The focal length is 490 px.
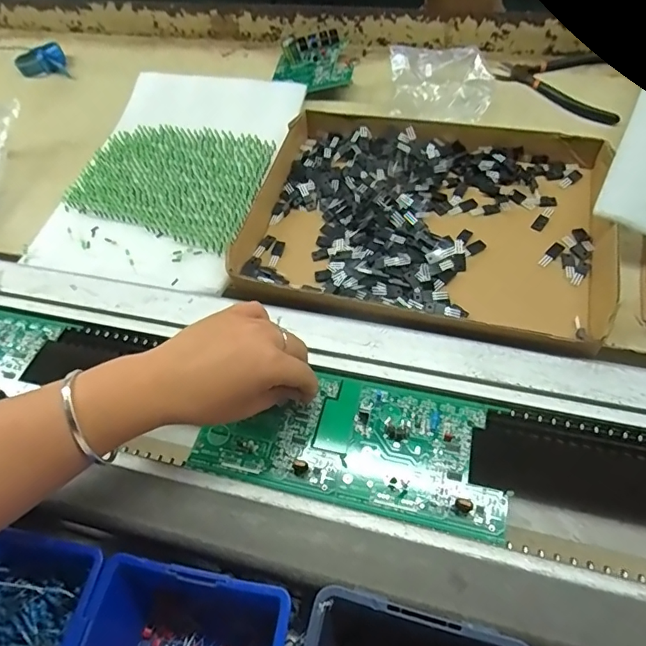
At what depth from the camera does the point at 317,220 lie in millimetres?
477

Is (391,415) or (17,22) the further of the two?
(17,22)

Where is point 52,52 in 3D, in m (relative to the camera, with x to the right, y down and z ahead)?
(-0.371, -0.371, 0.667)

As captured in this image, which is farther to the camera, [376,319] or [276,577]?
[376,319]

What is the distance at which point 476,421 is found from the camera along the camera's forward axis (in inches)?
13.82

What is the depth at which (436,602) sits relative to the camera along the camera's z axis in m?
0.28

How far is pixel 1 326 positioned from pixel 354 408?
1.071 feet

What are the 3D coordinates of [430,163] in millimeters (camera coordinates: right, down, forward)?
(107, -159, 487)

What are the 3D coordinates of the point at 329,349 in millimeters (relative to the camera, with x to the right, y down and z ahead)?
(5, 21, 383)

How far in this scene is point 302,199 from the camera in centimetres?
49.0

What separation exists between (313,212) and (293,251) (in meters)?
0.05

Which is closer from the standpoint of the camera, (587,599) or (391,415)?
(587,599)

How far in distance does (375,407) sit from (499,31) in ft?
1.62

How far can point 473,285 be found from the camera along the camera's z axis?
422mm

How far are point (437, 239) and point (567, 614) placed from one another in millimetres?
296

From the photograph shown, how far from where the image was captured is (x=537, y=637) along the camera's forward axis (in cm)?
26.5

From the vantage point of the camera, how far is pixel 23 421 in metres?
0.26

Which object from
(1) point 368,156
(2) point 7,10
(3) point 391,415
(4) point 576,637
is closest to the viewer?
(4) point 576,637

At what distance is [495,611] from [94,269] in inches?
16.65

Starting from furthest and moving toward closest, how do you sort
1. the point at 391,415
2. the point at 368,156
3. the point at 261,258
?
the point at 368,156, the point at 261,258, the point at 391,415

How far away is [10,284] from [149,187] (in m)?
0.16

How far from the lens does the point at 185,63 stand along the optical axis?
0.67m

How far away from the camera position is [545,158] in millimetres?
485
